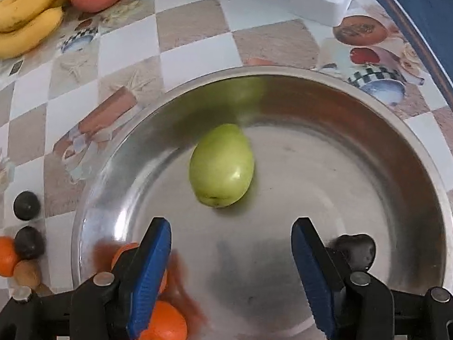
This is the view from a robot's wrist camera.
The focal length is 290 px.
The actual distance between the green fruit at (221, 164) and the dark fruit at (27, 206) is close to 0.175 metres.
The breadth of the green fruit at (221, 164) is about 0.039 metres.
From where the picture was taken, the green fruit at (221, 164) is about 0.158 metres away.
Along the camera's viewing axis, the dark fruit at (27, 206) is 0.195 metres out.
